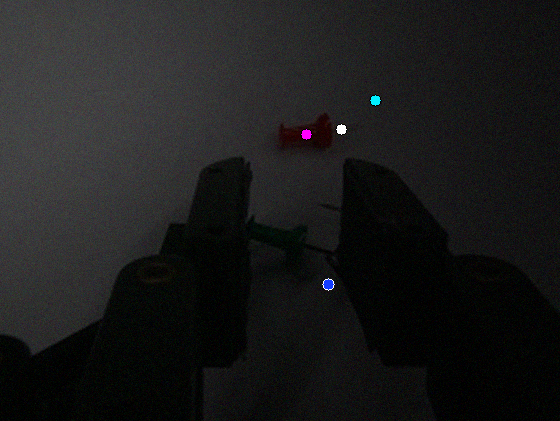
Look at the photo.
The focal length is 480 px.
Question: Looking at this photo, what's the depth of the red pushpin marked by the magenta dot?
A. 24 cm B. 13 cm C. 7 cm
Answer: B

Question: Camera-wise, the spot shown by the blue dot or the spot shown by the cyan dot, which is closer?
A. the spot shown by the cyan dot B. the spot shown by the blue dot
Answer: B

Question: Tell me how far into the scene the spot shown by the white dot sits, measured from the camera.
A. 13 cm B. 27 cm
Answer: A

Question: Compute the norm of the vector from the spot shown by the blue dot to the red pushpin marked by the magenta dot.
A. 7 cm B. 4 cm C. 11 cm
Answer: B

